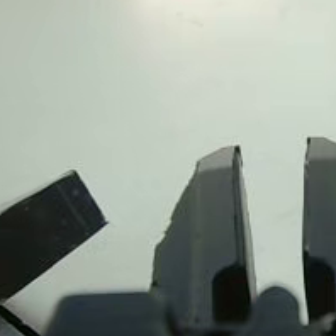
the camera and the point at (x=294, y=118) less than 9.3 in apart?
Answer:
no
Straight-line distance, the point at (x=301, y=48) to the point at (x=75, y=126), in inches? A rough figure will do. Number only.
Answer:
9
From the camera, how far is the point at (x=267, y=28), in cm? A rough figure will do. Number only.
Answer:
54
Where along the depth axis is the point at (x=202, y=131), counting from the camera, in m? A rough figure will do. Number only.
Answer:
0.37
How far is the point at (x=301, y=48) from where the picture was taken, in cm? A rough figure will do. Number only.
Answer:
48
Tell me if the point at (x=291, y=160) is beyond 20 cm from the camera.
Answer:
yes
